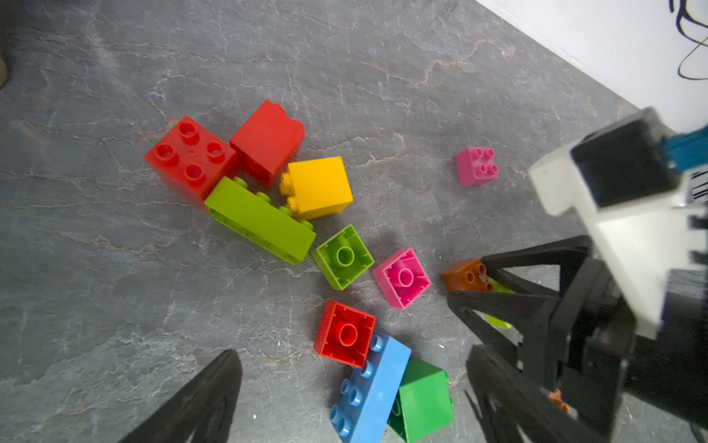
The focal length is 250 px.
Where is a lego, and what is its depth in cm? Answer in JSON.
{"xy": [360, 414], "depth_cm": 15.1}
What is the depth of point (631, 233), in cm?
10.9
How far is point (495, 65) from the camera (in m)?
0.325
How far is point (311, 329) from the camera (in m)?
0.177
